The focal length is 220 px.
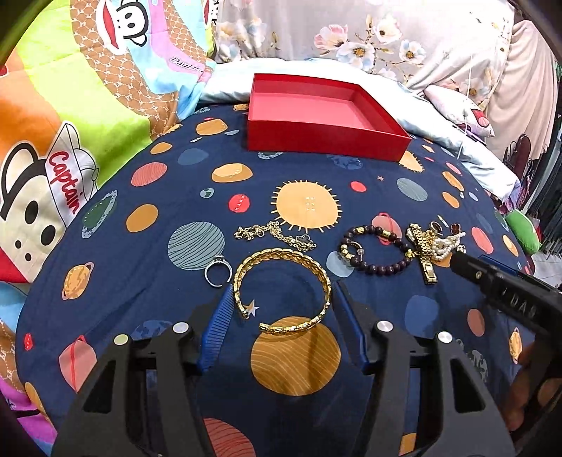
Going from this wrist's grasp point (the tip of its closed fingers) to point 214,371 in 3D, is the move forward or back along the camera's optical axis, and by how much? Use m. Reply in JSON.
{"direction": "back", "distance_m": 0.029}

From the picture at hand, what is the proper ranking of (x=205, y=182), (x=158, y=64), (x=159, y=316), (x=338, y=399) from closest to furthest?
1. (x=338, y=399)
2. (x=159, y=316)
3. (x=205, y=182)
4. (x=158, y=64)

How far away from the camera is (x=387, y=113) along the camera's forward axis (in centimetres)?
31.5

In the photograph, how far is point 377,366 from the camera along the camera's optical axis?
57 millimetres

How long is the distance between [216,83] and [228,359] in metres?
0.592

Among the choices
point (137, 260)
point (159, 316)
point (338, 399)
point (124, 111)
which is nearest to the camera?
point (338, 399)

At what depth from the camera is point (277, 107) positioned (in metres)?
0.367

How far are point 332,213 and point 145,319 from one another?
18.2 centimetres

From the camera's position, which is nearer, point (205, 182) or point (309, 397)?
point (309, 397)

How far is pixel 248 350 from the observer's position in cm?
11.4

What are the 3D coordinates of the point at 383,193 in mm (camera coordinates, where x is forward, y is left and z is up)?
(237, -122, 42)

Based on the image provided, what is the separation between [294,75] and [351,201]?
342 millimetres

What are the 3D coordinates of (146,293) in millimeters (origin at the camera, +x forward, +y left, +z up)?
(128, 97, -47)

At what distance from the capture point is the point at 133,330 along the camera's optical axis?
10.7 centimetres

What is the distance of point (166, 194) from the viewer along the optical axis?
0.659 feet

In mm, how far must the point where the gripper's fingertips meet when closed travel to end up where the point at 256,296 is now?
22

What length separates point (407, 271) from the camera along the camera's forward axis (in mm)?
163

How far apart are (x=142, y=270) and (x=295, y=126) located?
22.9 centimetres

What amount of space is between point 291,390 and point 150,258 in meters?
0.139

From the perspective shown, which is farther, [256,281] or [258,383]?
[256,281]

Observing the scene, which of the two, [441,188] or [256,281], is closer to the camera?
[256,281]

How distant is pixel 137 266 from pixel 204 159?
0.161 m

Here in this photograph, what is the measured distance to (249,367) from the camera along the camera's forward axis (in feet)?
0.350

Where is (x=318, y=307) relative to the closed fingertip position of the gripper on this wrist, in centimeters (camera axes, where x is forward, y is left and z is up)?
(0.8, -2.6, -1.9)

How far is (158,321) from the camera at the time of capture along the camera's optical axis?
0.383 ft

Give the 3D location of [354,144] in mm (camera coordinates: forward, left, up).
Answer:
(271, -101, 116)

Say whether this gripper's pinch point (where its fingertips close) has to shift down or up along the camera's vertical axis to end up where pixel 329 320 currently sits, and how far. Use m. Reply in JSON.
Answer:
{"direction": "down", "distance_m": 0.026}
